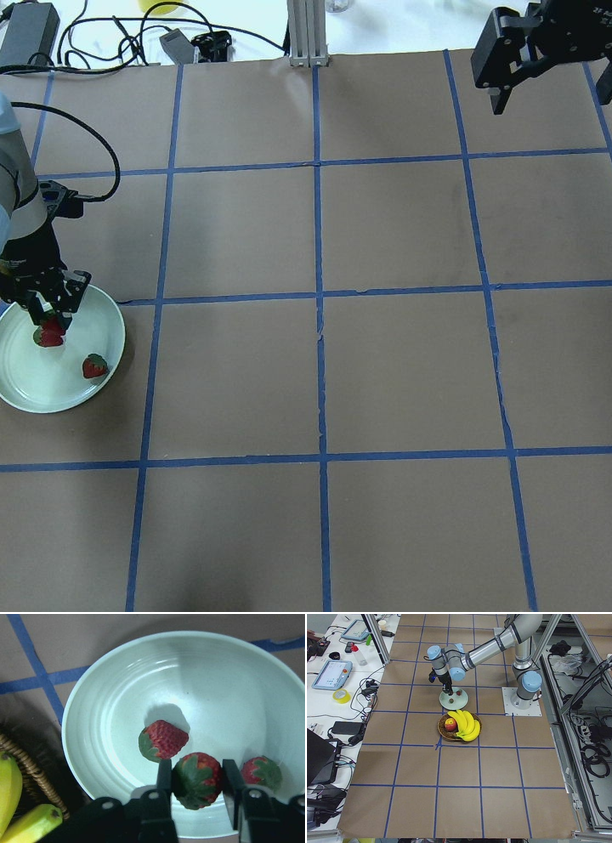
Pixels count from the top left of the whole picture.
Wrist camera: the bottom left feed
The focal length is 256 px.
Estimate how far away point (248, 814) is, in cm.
9.2
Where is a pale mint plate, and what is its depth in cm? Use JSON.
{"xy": [219, 689], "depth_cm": 18.7}
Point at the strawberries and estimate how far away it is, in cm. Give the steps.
Pixel: (196, 779)
Opposite edges: (197, 752), (197, 809)
Size in the image = 809 - 752 = 57 px
Real size ≈ 3.2 cm
Distance = focal length · real size / size in the image = 256 · 3.2 / 57 = 14.4 cm
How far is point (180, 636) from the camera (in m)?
0.155
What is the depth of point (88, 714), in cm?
19.6
